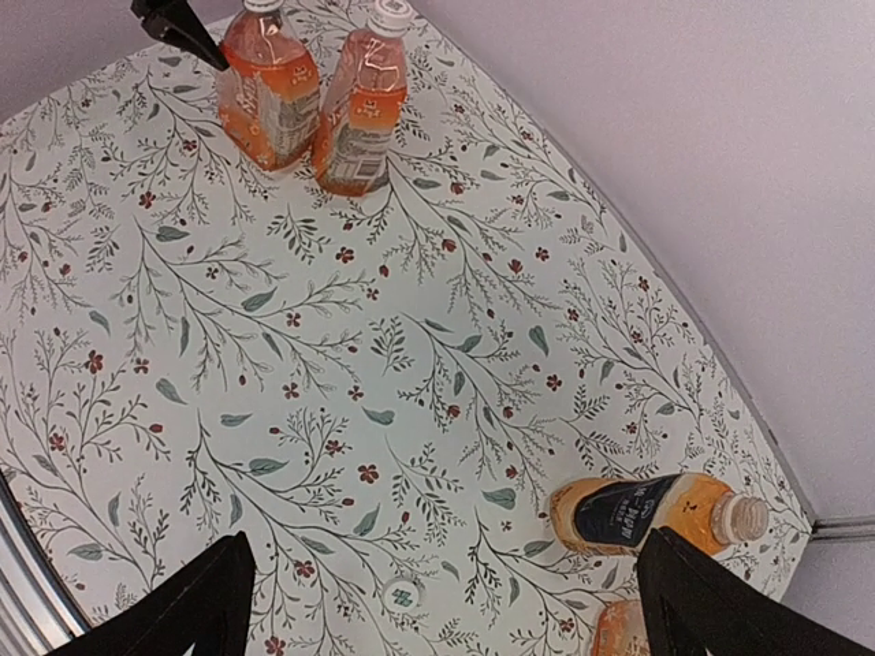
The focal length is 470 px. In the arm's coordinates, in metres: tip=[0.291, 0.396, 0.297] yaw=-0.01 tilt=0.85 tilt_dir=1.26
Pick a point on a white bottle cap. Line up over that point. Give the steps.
White bottle cap: pixel (402, 595)
Where the gripper would land: (332, 511)
Gap right in the image ≈ 0.057 m
Gap up in the image ≈ -0.072 m
Image right, in the arm's axes = (cos(yaw), sin(yaw)) = (cos(-0.01), sin(-0.01)) = (1.000, -0.010)
Image up, in the arm's axes = (-sin(yaw), cos(yaw)) = (0.010, 1.000)
Move = gap right × image right + gap up × image up = 0.057 × (1.000, -0.010) + (-0.072) × (0.010, 1.000) = (0.056, -0.073) m
New position = tip + move = (0.291, 0.396) + (0.056, -0.073) = (0.347, 0.323) m
Distance to move = √(0.056² + (-0.073)²) = 0.092 m
Lined up before the move (within 0.02 m)? 0.092 ≥ 0.02, so no
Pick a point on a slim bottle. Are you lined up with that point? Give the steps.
Slim bottle: pixel (603, 515)
Where the gripper would land: (332, 511)
Gap right in the image ≈ 0.196 m
Gap up in the image ≈ -0.010 m
Image right, in the arm's axes = (cos(yaw), sin(yaw)) = (cos(-0.01), sin(-0.01)) = (1.000, -0.010)
Image up, in the arm's axes = (-sin(yaw), cos(yaw)) = (0.010, 1.000)
Move = gap right × image right + gap up × image up = 0.196 × (1.000, -0.010) + (-0.010) × (0.010, 1.000) = (0.196, -0.012) m
New position = tip + move = (0.291, 0.396) + (0.196, -0.012) = (0.487, 0.384) m
Distance to move = √(0.196² + (-0.012)²) = 0.196 m
Lined up (within 0.02 m)? 0.196 ≥ 0.02, so no
